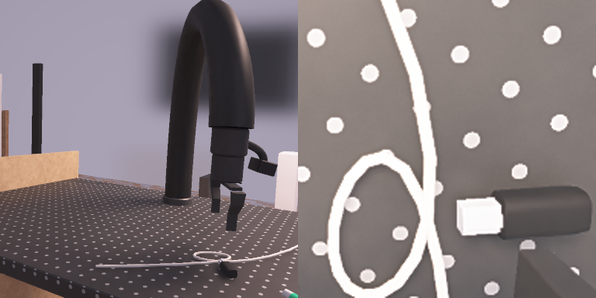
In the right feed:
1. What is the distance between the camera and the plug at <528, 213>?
Roughly 0.166 m
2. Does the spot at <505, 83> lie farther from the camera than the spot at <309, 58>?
Yes
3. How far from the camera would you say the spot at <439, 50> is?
Roughly 0.152 m
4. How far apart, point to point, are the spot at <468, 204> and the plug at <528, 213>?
Roughly 0.021 m
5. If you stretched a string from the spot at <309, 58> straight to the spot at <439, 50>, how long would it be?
Roughly 0.049 m
